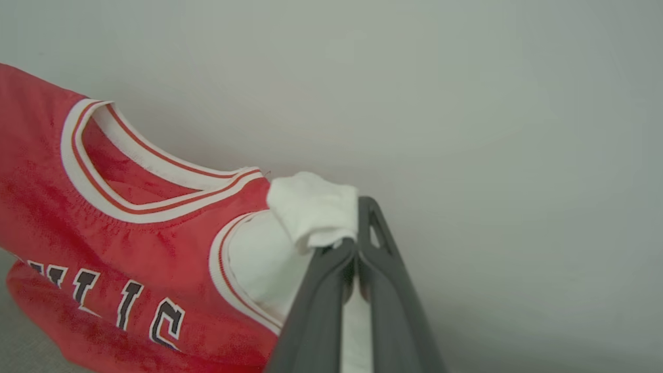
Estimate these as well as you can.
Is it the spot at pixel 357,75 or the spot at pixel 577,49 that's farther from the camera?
The spot at pixel 357,75.
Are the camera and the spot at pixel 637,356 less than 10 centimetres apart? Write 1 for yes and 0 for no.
0
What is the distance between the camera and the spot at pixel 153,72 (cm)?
31.8 centimetres.
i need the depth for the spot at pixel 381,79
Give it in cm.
24.7 centimetres.
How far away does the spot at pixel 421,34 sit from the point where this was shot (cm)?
21.8 centimetres.
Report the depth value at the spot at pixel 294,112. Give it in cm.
29.3 centimetres.
